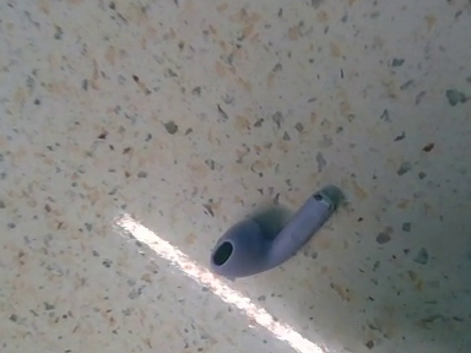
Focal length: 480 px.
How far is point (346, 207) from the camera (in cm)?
11.6
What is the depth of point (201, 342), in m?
0.138
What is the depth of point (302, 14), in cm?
11.2
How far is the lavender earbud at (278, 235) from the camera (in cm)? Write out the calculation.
Real size ≈ 3.0 cm
Opposite edges: (211, 262), (329, 216)
Size in the image = √((329 − 211)² + (262 − 216)²) = 127 px
Depth = focal length × real size ÷ size in the image = 480 × 3.0 ÷ 127 = 11.3 cm
